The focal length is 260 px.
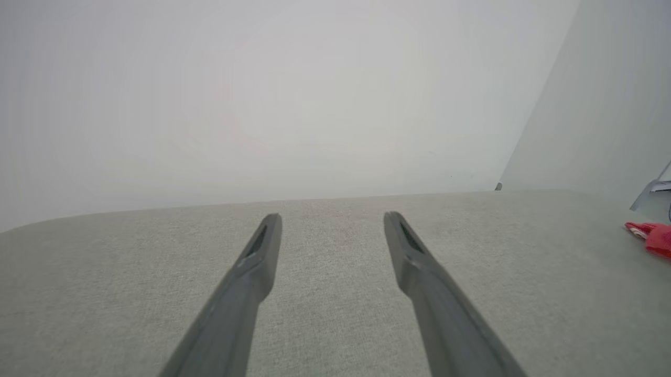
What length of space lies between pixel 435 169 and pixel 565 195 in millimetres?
260

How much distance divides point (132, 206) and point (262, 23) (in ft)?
1.29

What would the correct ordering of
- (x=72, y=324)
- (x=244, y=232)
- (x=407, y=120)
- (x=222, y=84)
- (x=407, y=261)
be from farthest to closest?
(x=407, y=120) → (x=222, y=84) → (x=244, y=232) → (x=72, y=324) → (x=407, y=261)

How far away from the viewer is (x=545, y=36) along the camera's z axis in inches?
21.54

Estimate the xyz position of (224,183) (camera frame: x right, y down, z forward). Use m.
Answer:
(-0.213, 0.004, 0.495)

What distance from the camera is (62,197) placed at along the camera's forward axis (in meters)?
0.42

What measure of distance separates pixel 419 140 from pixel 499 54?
0.792ft

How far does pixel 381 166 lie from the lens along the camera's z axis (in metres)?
0.59

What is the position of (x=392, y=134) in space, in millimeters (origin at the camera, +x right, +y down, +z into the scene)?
(125, -100, 557)

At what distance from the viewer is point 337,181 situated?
1.884 feet

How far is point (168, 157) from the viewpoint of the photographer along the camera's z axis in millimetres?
443

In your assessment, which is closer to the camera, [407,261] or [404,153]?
[407,261]

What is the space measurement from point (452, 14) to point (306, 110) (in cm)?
31.9

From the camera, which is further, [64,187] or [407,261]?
[64,187]

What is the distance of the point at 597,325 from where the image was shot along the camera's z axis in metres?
0.23

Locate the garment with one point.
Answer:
[653,236]

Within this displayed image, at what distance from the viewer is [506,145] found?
68.1cm

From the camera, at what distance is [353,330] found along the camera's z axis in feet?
0.68
